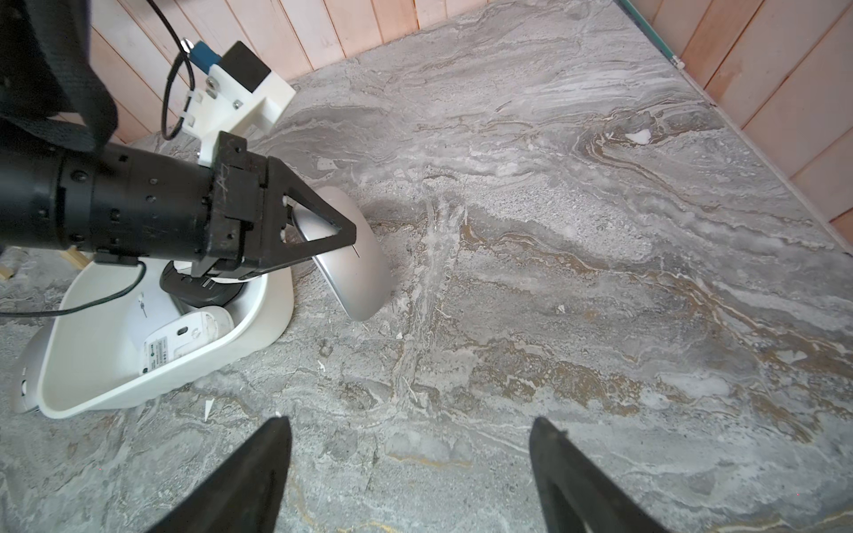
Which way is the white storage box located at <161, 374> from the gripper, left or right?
Confirmed: left.
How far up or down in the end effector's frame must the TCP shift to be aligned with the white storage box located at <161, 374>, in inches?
The gripper's vertical error to the white storage box located at <161, 374>, expressed in its own frame, is 4.3 inches down.
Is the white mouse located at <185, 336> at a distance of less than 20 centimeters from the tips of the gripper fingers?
no
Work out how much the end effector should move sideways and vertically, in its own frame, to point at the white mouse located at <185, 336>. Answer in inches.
The alignment correction needed for the white mouse located at <185, 336> in the gripper's own frame is 9.0 inches to the left and 4.3 inches down.
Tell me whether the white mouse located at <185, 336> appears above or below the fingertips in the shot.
The white mouse located at <185, 336> appears above the fingertips in the shot.
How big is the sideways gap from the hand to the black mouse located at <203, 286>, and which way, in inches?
9.0 inches to the left.
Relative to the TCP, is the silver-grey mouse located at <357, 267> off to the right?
no
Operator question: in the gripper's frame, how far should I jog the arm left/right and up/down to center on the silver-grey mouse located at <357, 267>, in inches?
You'd move 1.8 inches to the left and 1.0 inches down.
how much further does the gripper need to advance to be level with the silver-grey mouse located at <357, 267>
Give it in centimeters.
Something like 15.7 centimeters.
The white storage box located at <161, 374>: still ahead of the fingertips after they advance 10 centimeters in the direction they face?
yes
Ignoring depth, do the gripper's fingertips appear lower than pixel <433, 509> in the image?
No.
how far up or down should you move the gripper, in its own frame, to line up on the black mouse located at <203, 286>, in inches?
The gripper's vertical error to the black mouse located at <203, 286>, expressed in its own frame, is 3.2 inches down.
